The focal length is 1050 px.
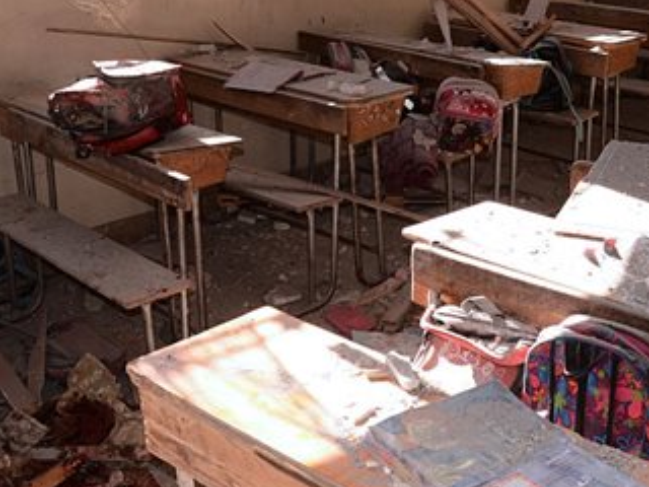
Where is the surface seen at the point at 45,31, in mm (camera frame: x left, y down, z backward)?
(1406, -1070, -5458)

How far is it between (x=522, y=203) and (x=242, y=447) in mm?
4706

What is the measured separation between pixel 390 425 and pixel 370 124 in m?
3.17

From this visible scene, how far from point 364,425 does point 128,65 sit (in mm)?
2874

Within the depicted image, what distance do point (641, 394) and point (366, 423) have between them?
2.29 feet

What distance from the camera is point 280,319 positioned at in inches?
103

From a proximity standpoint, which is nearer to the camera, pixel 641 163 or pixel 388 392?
pixel 388 392

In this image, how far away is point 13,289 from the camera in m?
5.19

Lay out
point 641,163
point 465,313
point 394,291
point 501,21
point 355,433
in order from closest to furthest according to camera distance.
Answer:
point 355,433 < point 465,313 < point 641,163 < point 394,291 < point 501,21

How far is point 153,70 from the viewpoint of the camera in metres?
4.51

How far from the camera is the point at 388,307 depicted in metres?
5.12

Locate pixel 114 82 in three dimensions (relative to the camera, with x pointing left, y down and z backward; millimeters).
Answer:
(866, -666, -4445)

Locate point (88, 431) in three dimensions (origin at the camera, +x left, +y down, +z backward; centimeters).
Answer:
(88, 70, -397)

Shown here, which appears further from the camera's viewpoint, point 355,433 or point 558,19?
point 558,19

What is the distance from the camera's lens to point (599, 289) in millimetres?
2747

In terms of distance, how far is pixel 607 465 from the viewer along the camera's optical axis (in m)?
1.90

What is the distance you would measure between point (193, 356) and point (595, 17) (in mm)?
5986

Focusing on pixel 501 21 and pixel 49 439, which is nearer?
pixel 49 439

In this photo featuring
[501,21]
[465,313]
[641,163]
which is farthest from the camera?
[501,21]

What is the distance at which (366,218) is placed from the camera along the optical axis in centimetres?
648

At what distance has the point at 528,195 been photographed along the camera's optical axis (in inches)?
267

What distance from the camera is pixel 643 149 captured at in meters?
3.89

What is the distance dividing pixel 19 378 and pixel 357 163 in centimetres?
321
